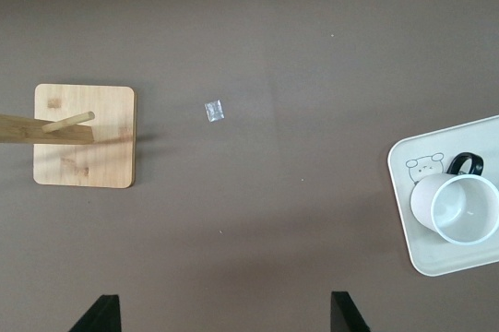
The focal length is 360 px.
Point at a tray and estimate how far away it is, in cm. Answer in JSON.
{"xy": [412, 244], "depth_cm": 55.7}
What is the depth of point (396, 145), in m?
0.551
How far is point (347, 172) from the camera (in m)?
0.558
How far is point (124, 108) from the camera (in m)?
0.559
